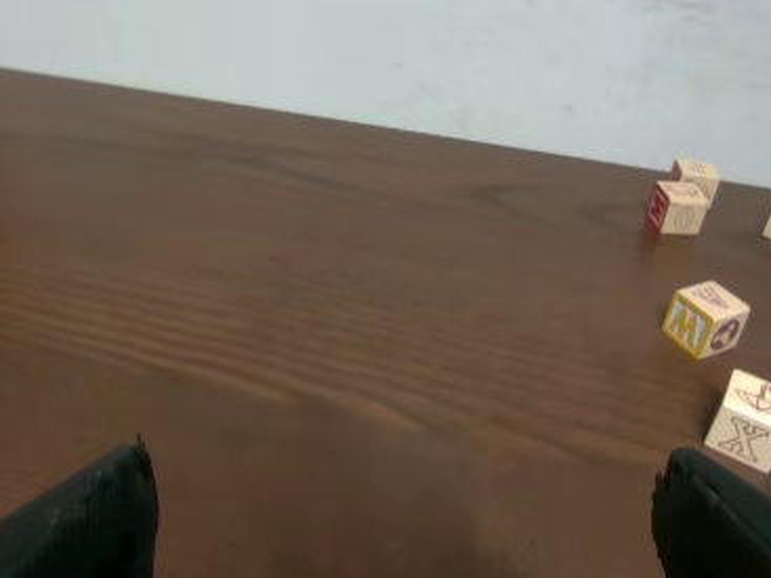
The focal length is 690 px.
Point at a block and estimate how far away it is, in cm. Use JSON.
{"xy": [755, 417], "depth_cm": 30.6}
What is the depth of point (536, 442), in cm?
32.3
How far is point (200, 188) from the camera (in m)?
0.50
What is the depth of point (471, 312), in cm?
40.5
